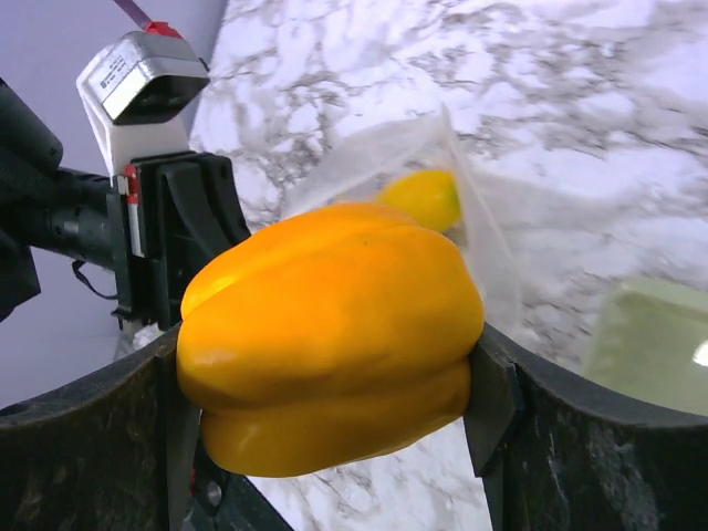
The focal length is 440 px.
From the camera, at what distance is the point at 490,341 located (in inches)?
4.52

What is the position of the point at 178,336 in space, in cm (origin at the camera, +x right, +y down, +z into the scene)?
(-4.6, 1.8, 11.2)

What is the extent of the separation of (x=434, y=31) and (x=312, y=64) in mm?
175

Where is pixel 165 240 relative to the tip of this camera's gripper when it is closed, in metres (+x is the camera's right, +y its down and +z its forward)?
(-0.095, -0.033, 0.082)

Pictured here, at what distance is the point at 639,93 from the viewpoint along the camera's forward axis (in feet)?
1.064

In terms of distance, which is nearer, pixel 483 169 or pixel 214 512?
pixel 483 169

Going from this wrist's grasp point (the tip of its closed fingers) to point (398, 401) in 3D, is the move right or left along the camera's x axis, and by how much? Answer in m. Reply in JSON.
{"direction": "right", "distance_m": 0.018}

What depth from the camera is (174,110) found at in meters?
0.237

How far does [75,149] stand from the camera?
642 mm

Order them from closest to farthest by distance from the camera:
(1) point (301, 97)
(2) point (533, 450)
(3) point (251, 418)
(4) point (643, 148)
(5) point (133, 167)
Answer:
(2) point (533, 450)
(3) point (251, 418)
(5) point (133, 167)
(4) point (643, 148)
(1) point (301, 97)

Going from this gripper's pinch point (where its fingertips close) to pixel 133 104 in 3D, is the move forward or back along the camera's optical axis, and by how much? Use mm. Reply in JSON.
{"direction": "forward", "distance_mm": 61}

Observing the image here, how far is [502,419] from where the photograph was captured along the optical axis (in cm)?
10.2

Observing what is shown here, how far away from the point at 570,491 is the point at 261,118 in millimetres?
610

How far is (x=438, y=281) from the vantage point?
114 mm

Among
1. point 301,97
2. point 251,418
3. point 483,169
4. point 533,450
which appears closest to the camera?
point 533,450

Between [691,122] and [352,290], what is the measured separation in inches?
12.85

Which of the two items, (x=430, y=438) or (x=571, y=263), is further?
(x=430, y=438)

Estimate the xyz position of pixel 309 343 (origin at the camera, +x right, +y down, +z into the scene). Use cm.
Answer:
(-1.1, 1.8, 10.2)

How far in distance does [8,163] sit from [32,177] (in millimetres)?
14

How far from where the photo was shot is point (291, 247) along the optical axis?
0.387 feet

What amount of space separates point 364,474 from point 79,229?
0.348m

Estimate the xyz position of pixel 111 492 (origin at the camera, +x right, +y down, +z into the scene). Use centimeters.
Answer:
(-4.6, 4.2, 8.1)

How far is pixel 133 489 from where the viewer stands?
89 mm

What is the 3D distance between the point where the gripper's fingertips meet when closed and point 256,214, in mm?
471

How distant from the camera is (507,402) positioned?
3.88 inches

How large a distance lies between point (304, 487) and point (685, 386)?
386 millimetres

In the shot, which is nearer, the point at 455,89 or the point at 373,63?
the point at 455,89
